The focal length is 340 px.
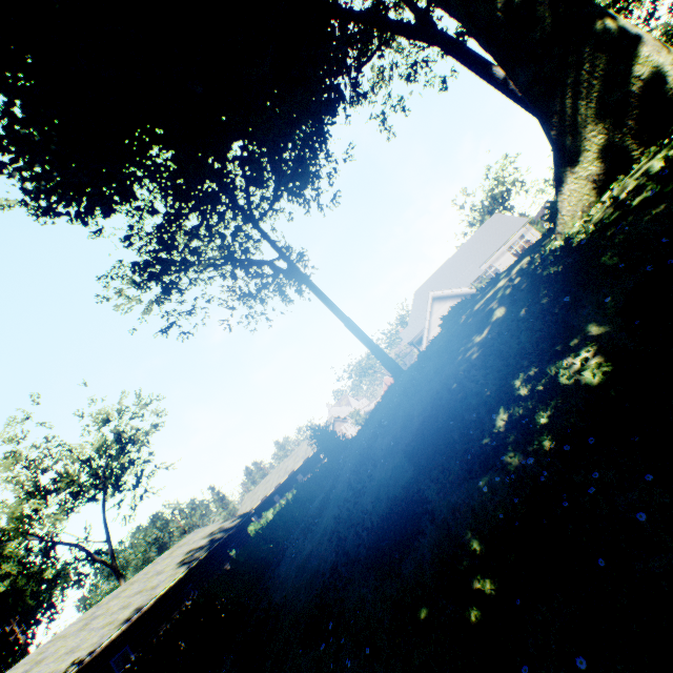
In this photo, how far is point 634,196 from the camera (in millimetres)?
5734

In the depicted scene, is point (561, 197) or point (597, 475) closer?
point (597, 475)

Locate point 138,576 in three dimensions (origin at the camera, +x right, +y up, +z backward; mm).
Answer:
(-14579, -17673, -24750)

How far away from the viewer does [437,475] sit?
6.04m

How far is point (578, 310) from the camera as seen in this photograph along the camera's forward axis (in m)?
5.29

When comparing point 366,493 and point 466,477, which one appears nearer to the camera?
point 466,477

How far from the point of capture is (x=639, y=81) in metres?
6.36

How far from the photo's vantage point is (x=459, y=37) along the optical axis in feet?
57.8

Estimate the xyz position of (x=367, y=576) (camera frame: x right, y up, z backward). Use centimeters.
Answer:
(55, -425, -596)

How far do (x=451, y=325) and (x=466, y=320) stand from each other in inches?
51.2

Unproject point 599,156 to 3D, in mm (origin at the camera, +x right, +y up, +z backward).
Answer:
(5400, 3697, -6898)

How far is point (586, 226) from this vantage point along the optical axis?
6695mm

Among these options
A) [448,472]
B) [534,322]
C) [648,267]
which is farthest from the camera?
[534,322]

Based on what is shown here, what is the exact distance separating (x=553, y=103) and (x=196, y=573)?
101 ft

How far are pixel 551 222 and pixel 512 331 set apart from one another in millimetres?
6182

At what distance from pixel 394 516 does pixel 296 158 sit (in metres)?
18.2

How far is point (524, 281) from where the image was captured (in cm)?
743

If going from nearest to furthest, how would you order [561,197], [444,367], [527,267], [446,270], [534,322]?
1. [534,322]
2. [561,197]
3. [527,267]
4. [444,367]
5. [446,270]

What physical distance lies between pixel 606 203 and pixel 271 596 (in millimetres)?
13000

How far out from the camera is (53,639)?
19578 millimetres

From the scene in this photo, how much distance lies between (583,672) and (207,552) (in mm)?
28973

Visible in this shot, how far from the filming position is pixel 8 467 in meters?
28.0

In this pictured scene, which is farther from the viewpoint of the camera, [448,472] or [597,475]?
[448,472]
